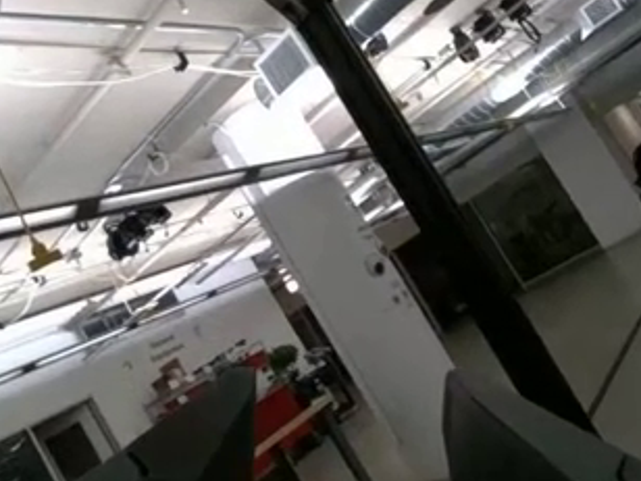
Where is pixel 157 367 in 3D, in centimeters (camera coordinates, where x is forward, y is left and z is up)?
(509.1, 125.8, -97.8)

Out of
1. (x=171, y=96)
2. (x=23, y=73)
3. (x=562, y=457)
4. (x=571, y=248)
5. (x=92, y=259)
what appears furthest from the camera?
(x=571, y=248)

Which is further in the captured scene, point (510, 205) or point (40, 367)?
point (510, 205)

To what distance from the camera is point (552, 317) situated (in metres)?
5.236

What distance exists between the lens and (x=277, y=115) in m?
4.198

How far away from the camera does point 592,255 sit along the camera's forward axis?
17.771ft

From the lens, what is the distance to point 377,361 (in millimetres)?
4417

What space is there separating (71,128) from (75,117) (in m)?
0.070

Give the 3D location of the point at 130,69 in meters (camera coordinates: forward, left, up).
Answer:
(3.553, 1.003, 0.893)

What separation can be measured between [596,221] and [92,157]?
3758 mm

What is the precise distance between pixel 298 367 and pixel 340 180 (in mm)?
1291

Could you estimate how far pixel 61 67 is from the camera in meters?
3.224

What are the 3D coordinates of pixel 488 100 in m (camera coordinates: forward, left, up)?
(5.381, -1.296, 1.077)

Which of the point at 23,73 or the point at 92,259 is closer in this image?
the point at 23,73

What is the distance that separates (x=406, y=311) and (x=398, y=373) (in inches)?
16.27

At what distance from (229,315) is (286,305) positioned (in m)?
0.465

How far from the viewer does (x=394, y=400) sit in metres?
4.390

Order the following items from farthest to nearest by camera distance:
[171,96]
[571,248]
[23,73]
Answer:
[571,248] → [171,96] → [23,73]

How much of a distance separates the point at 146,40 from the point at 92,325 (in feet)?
8.040

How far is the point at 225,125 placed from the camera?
14.634 ft

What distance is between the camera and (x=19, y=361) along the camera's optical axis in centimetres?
482.3

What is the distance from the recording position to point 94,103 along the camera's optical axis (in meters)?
3.599

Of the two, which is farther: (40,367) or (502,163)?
(502,163)
